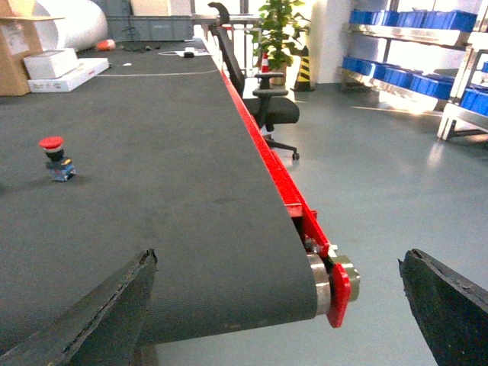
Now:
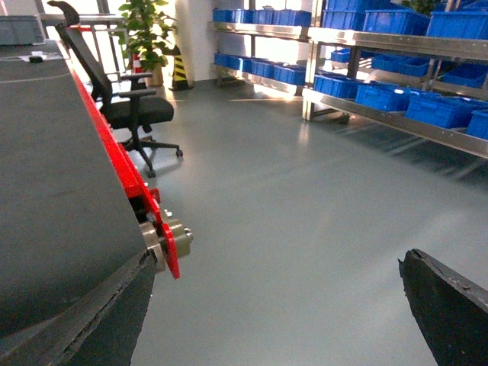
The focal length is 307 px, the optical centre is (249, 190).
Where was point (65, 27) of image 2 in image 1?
[217, 26]
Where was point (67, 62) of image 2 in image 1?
[213, 59]
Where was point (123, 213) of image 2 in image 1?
[289, 237]
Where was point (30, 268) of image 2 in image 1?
[203, 283]
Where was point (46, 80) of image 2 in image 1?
[198, 75]
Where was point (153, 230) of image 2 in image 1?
[322, 265]
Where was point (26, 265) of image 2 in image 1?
[199, 279]
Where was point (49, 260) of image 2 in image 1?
[221, 278]
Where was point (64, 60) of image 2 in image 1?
[210, 57]
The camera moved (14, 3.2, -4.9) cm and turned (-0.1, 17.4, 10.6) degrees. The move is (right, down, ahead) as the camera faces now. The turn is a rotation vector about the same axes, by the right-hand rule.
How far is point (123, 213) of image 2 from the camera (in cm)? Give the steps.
Match in image 1: (289, 237)
Lens distortion: small
With the camera's turn undone = (289, 237) rotated by (0.1, -17.4, -10.6) degrees = (204, 237)
Disparity in x = 204 - 123 = 81 px
Pixels from centre = 204 - 249 = -45 px
Depth = (focal length * move right - pixels from centre * move ahead) / disparity = (307 * 14 - (-45) * (-4.9)) / 81 = (4298 - 220.5) / 81 = 4077.5 / 81 = 50.3 cm
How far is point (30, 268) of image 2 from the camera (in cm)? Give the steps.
Match in image 1: (203, 283)
Lens distortion: small
With the camera's turn undone = (203, 283) rotated by (0.1, -17.4, -10.6) degrees = (121, 307)
Disparity in x = 121 - 30 = 91 px
Pixels from centre = 121 - 249 = -128 px
Depth = (focal length * move right - pixels from centre * move ahead) / disparity = (307 * 14 - (-128) * (-4.9)) / 91 = (4298 - 627.2) / 91 = 3670.8 / 91 = 40.3 cm
